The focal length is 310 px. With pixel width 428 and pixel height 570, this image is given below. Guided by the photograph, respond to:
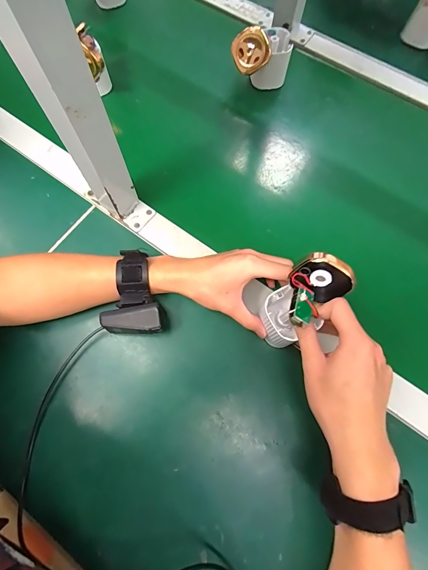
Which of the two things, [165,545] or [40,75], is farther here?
[165,545]

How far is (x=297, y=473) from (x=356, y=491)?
99mm

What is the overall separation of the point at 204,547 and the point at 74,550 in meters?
0.126

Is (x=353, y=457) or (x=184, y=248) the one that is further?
(x=184, y=248)

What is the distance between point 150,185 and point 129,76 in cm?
23.1

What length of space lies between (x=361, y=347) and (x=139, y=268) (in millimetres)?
226

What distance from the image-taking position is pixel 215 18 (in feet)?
1.778

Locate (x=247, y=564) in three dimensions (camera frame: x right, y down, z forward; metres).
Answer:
(0.032, 0.268, 0.326)

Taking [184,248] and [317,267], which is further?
[184,248]

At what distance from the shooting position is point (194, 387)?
37.3 cm

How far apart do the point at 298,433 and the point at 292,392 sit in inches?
1.58

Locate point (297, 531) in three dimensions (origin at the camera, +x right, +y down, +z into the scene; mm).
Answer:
(82, 243, 333)

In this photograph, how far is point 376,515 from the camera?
9.99 inches

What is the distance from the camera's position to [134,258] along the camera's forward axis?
339 mm

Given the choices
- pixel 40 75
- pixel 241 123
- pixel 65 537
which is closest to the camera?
pixel 40 75

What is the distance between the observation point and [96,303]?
0.357 meters

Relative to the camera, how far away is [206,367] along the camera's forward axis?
1.234ft

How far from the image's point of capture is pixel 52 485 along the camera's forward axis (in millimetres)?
332

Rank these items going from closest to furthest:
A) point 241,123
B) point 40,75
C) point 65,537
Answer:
point 40,75
point 65,537
point 241,123

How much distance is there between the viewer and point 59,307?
34.1 centimetres

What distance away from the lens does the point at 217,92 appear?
53.3cm

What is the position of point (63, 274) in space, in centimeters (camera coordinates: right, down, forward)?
(-16.2, -1.3, 33.0)

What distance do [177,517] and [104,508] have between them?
2.95 inches
